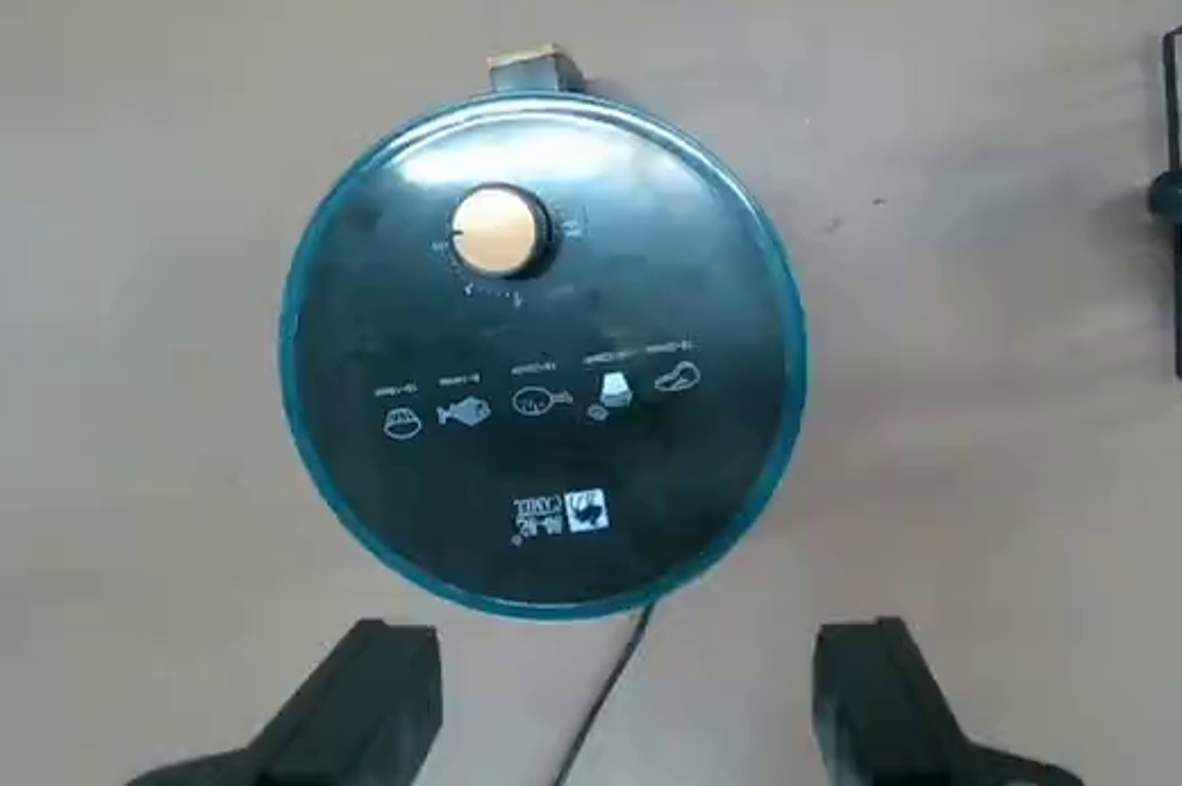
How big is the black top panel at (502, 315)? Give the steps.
Real span: about 20.9 cm
Endpoints: (352, 165), (733, 545)
Apparent span = sqrt((733 - 352)^2 + (545 - 165)^2) = 538 px
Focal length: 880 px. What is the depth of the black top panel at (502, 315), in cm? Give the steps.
Depth = focal length * real span / apparent span = 880 * 20.9 / 538 = 34.2 cm
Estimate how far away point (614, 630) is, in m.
0.633
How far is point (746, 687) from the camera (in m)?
0.633
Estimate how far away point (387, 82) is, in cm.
58.8
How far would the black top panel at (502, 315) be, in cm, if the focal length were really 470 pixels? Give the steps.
Depth = focal length * real span / apparent span = 470 * 20.9 / 538 = 18.3 cm
